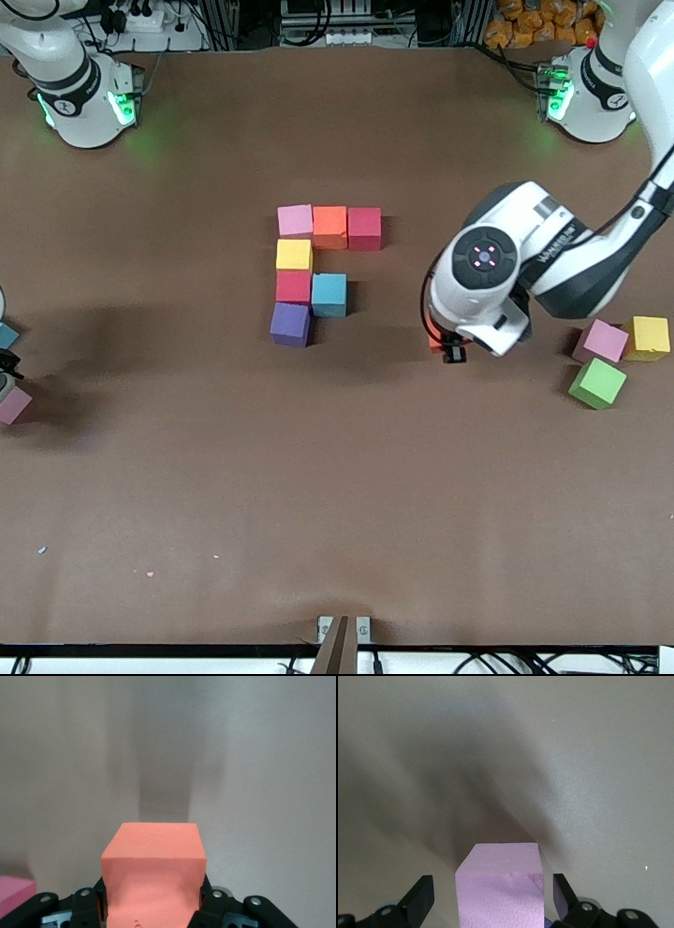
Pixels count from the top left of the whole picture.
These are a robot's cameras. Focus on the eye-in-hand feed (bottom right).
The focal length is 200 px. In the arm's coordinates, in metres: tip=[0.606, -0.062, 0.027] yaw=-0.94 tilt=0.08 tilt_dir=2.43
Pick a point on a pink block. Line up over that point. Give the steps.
Pink block: pixel (501, 888)
Where the gripper would land: (493, 876)
Error right in the picture ≈ 0.009 m
Error up in the picture ≈ 0.007 m (measured parallel to the ground, though from here the point appears below the landing spot)
Picture right, in the arm's axes = (cos(yaw), sin(yaw)) = (cos(-0.94), sin(-0.94)) = (0.590, -0.808)
Picture up, in the arm's axes = (-sin(yaw), cos(yaw)) = (0.808, 0.590)
Move = error right * picture right + error up * picture up = 0.009 * (0.590, -0.808) + 0.007 * (0.808, 0.590) = (0.011, -0.003) m
New position = tip + move = (0.606, -0.062) + (0.011, -0.003) = (0.617, -0.065) m
Length of the move = sqrt(0.011^2 + (-0.003)^2) = 0.011 m
Lined up before moving (within 0.02 m)? 0.011 < 0.02, so yes
